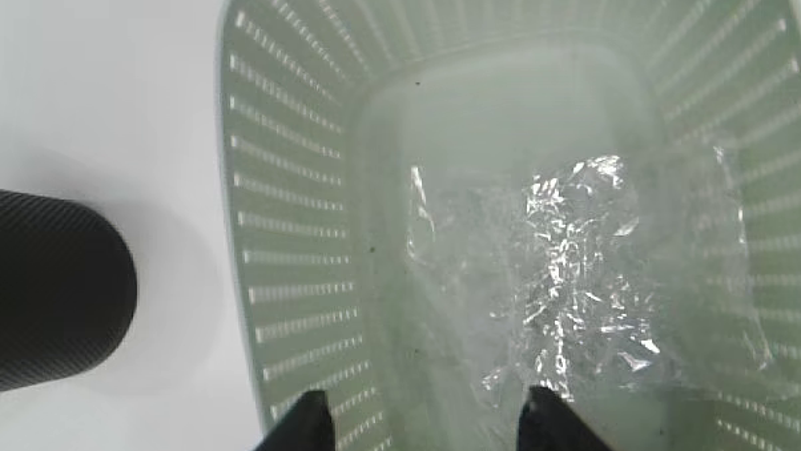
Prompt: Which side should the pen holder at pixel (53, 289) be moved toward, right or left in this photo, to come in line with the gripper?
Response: Right.

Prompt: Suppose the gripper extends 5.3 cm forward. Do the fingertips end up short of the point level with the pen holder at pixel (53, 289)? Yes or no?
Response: Yes.

